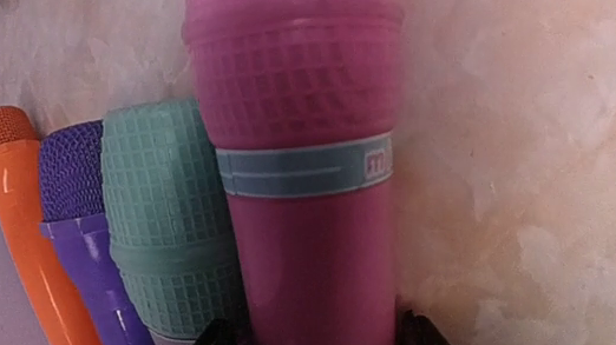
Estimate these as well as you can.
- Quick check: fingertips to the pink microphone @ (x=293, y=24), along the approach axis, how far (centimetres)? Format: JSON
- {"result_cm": 0.6}
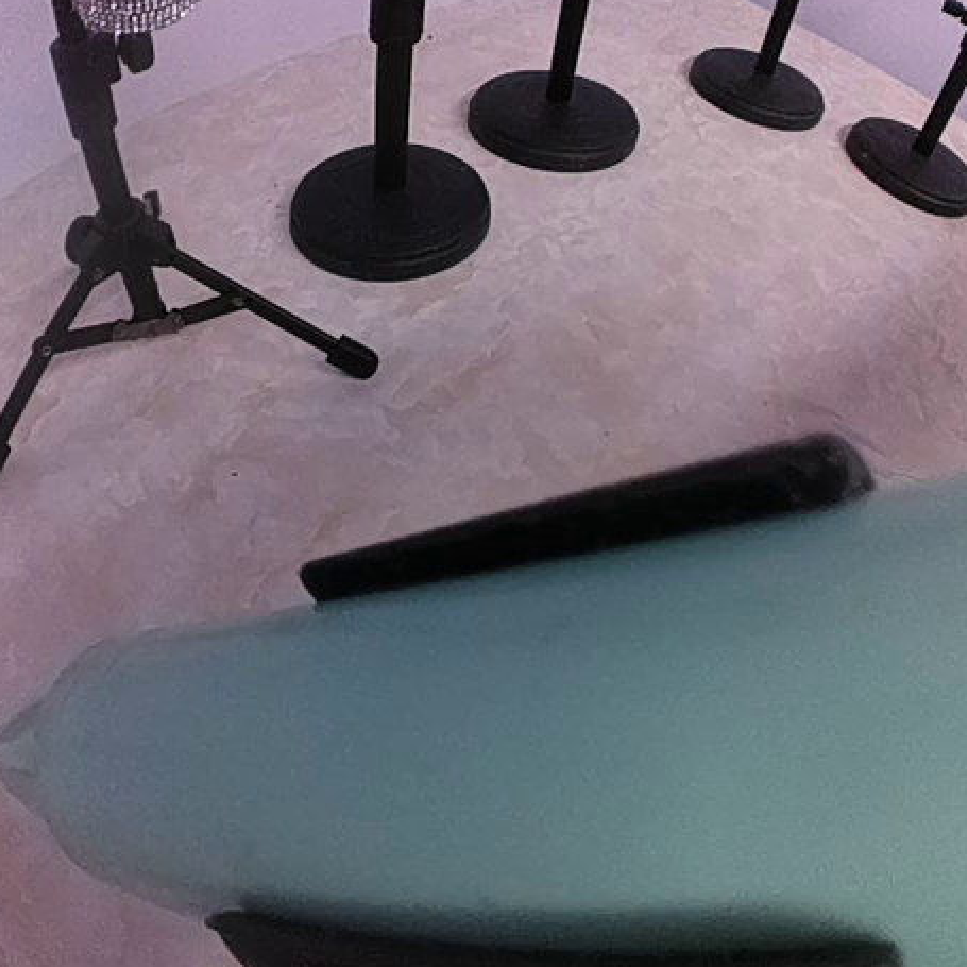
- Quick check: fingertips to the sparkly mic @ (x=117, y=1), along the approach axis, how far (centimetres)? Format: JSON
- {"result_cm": 11.9}
